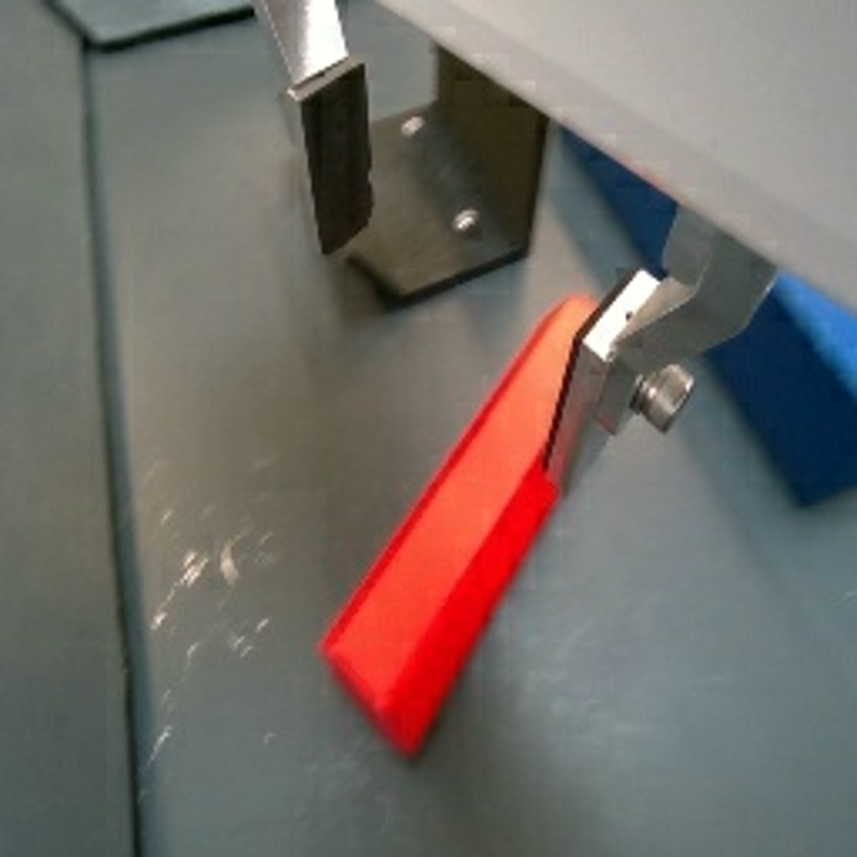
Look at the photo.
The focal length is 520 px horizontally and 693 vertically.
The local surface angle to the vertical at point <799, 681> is 90 degrees.
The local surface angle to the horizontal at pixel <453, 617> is 48 degrees.
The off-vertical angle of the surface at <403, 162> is 89 degrees.
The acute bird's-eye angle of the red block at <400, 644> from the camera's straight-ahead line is 37 degrees.
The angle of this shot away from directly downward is 35 degrees.
